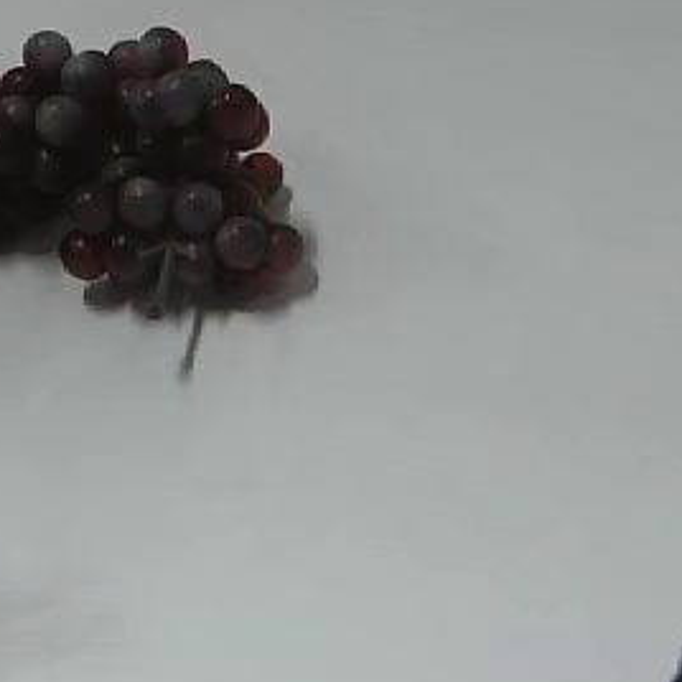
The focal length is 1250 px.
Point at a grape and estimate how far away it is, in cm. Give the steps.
Location: (92, 171)
Opposite edges: (45, 32), (112, 307)
Size in pixels = sqrt((112 - 45)^2 + (307 - 32)^2) = 283 px
Actual size ≈ 9.7 cm
Distance from the camera = focal length * actual size / size in pixels = 1250 * 9.7 / 283 = 42.8 cm
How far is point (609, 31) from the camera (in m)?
0.54
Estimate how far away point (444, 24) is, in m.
0.55
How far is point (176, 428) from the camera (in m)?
0.42
